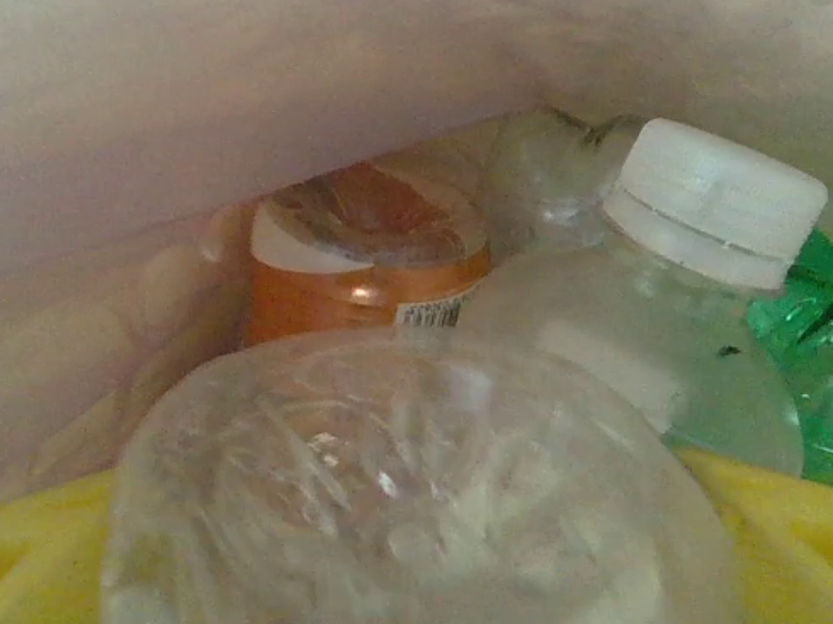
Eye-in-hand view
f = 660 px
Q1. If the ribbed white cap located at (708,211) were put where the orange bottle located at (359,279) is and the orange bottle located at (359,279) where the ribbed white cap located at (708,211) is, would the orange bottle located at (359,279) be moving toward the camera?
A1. Yes.

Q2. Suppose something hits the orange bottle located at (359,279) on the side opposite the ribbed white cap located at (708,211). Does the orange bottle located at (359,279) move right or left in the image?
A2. Right.

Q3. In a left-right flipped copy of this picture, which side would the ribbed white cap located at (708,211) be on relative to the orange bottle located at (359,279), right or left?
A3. Left.

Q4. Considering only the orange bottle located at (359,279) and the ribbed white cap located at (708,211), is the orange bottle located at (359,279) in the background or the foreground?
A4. The background.

